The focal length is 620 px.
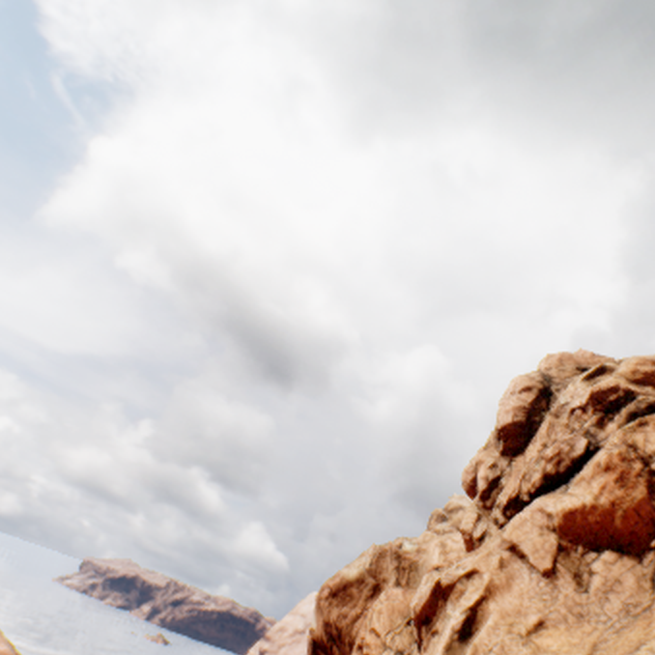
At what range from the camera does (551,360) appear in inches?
1233

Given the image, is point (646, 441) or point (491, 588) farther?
point (646, 441)

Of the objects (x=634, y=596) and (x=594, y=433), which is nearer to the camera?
(x=634, y=596)

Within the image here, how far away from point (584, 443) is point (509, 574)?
6448 millimetres

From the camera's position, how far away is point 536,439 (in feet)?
85.6

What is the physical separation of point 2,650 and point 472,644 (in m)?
20.0

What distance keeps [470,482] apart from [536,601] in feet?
47.5

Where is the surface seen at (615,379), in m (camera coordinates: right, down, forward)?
(12.51, 2.33, 25.21)

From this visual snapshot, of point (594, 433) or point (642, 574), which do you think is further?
point (594, 433)

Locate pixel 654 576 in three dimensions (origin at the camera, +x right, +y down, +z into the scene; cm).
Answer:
(1101, 839, 1945)

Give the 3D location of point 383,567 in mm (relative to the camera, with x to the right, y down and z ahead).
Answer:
(3662, 14429, 36752)

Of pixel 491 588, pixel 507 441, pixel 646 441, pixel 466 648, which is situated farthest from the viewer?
pixel 507 441

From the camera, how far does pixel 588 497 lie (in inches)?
840

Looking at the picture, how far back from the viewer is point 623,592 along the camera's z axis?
1916 cm

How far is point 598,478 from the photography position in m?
21.7

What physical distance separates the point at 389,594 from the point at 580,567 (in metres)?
9.11

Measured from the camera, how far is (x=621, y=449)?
2190 cm

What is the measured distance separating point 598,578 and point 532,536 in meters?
2.53

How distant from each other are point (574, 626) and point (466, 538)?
8608mm

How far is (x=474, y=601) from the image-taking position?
1986cm

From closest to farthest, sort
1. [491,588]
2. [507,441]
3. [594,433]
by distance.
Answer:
[491,588] → [594,433] → [507,441]

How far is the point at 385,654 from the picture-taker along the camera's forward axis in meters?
22.7

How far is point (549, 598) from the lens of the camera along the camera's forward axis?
19.6 metres
